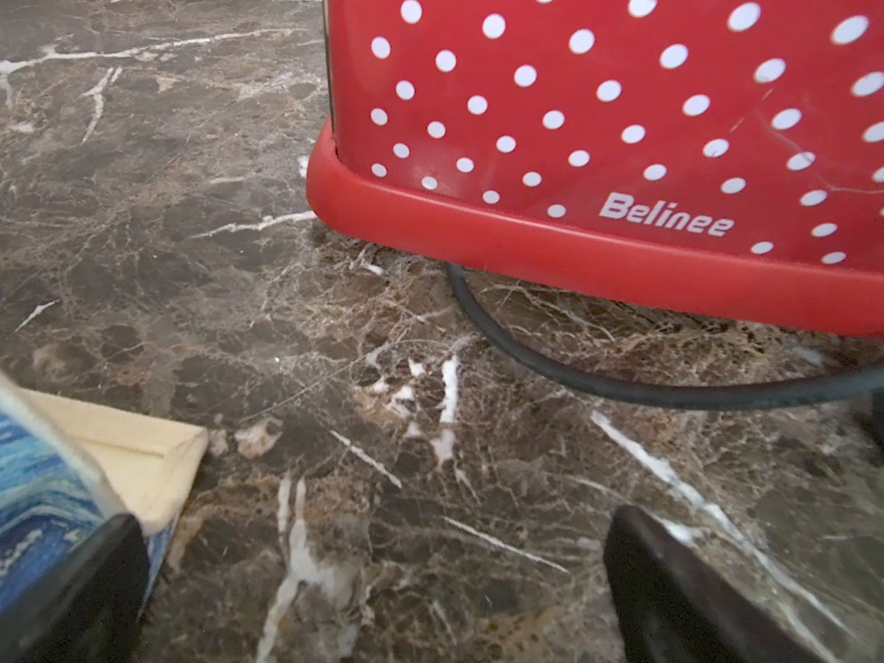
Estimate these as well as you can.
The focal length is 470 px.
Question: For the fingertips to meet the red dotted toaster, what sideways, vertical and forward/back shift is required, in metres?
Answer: right 0.086 m; up 0.074 m; forward 0.075 m

